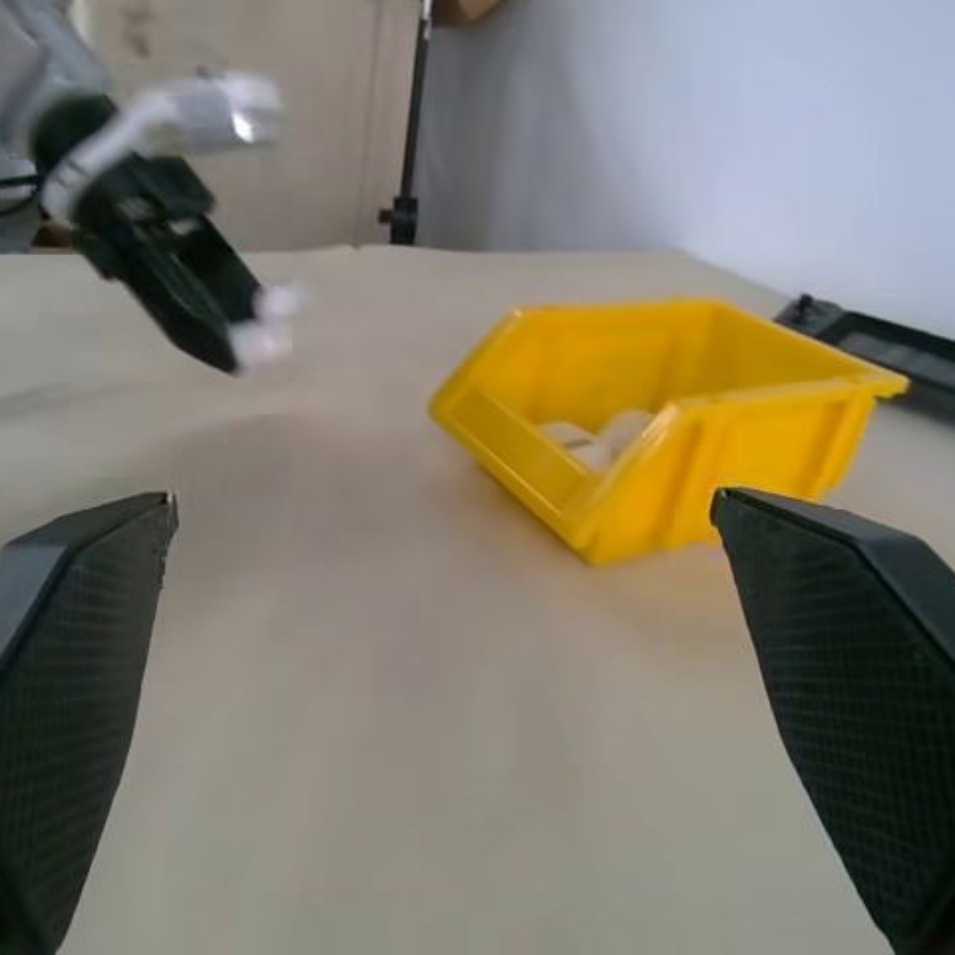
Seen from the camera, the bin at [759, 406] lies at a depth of 13 inches.
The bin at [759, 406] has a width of 7 inches.
